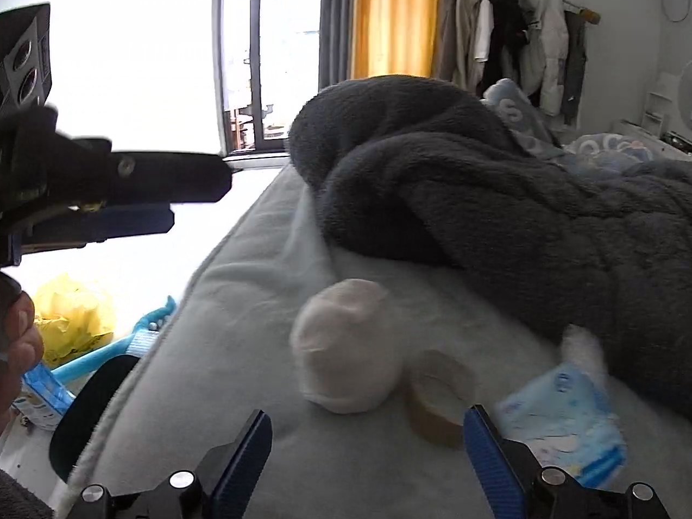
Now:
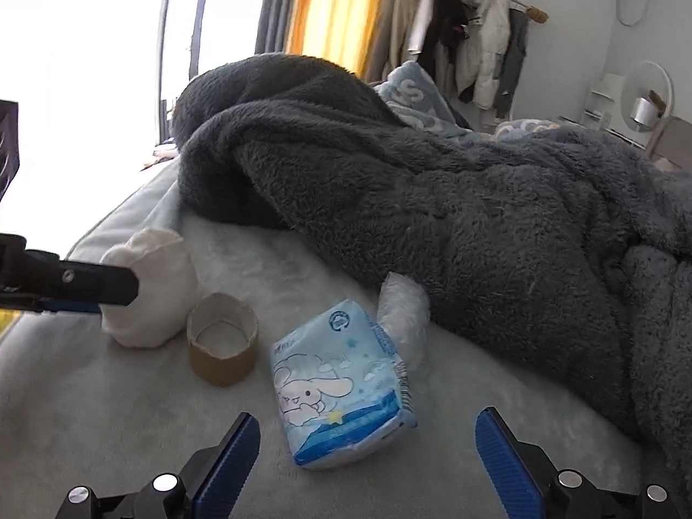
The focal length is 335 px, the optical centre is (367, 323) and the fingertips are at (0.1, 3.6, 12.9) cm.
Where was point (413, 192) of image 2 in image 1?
[579, 242]
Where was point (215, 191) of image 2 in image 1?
[371, 226]
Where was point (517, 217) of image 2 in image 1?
[663, 271]
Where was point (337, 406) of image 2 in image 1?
[572, 460]
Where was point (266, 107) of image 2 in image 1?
[435, 143]
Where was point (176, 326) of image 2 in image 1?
[390, 387]
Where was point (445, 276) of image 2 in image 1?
[616, 329]
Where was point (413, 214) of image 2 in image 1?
[588, 269]
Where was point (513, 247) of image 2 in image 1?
[665, 302]
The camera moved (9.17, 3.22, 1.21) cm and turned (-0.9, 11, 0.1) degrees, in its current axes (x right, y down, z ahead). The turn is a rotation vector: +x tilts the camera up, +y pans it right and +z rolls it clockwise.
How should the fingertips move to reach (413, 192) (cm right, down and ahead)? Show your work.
In image 1: (579, 242)
Lens distortion: too large to triangulate
Depth ≈ 24.2 cm
Right of the camera ≈ 3.5 cm
Down from the camera ≈ -10.1 cm
Offset = (right, down, depth) − fingertips = (3.5, -10.1, 24.2) − (0.1, 3.6, 12.9) = (3.4, -13.7, 11.3) cm
If I closed now, would that point be between the fingertips? no
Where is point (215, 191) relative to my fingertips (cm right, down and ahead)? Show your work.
In image 1: (371, 226)
Lens distortion: too large to triangulate
Depth ≈ 27.3 cm
Right of the camera ≈ -14.3 cm
Down from the camera ≈ -12.3 cm
Offset = (right, down, depth) − fingertips = (-14.3, -12.3, 27.3) − (0.1, 3.6, 12.9) = (-14.4, -15.9, 14.4) cm
If I closed now, would that point be between the fingertips? no
